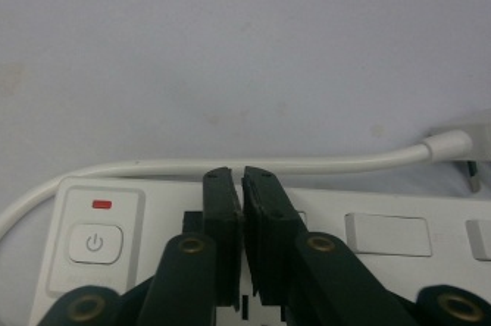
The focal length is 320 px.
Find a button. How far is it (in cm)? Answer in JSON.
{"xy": [94, 238], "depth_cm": 11.1}
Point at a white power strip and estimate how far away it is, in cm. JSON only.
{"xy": [425, 240], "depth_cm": 11.1}
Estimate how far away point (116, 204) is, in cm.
11.6
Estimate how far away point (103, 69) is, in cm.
16.7
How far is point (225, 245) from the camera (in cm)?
7.8
